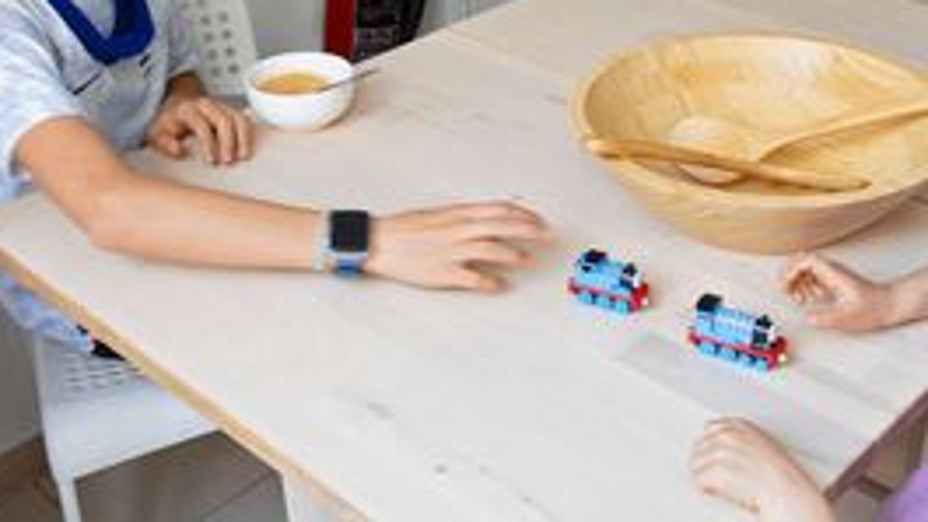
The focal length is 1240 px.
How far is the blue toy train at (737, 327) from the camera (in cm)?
96.9
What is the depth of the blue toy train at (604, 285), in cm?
102.6
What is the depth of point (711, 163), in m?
1.110
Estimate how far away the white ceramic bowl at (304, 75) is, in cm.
127.6
